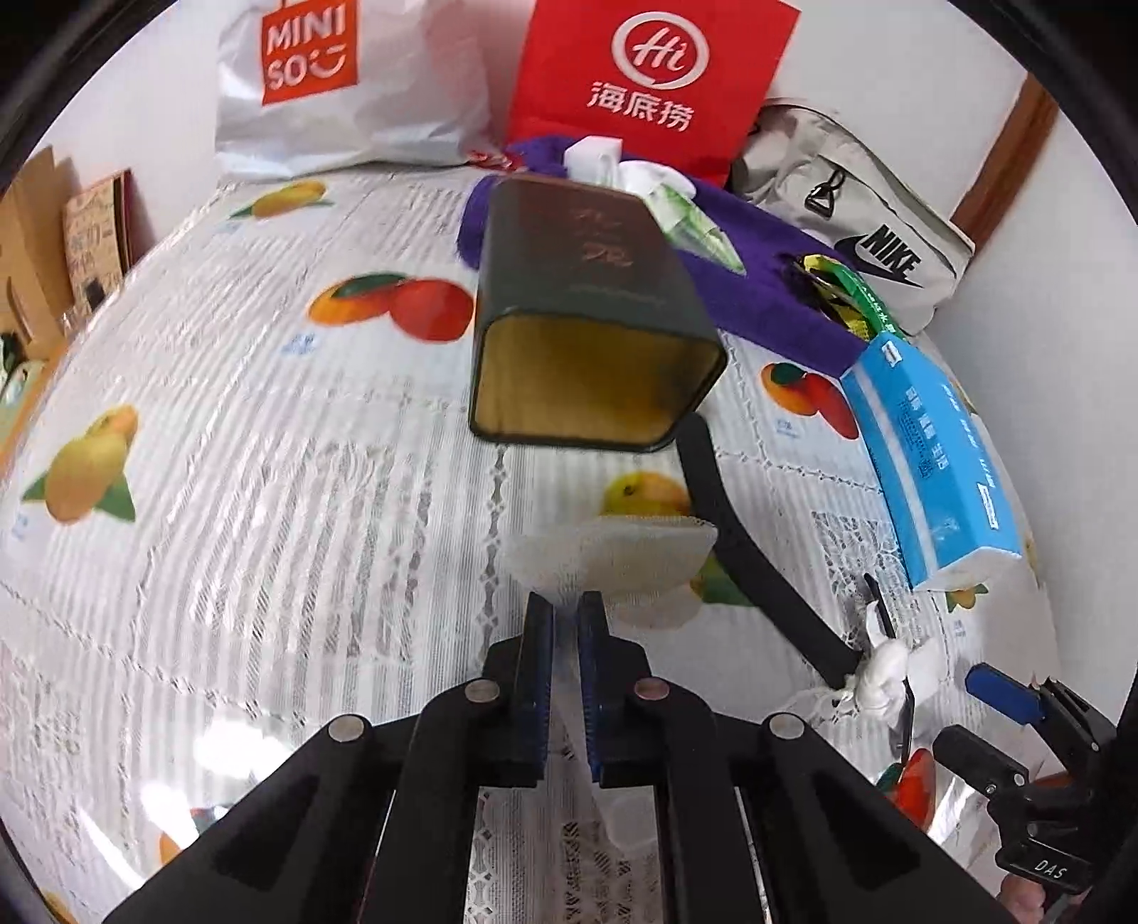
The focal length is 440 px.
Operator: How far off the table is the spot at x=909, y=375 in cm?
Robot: 5.5 centimetres
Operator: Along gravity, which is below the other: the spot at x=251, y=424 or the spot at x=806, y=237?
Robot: The spot at x=251, y=424
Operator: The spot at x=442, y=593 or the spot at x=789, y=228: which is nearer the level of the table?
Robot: The spot at x=442, y=593
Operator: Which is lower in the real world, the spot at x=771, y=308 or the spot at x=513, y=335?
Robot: The spot at x=771, y=308
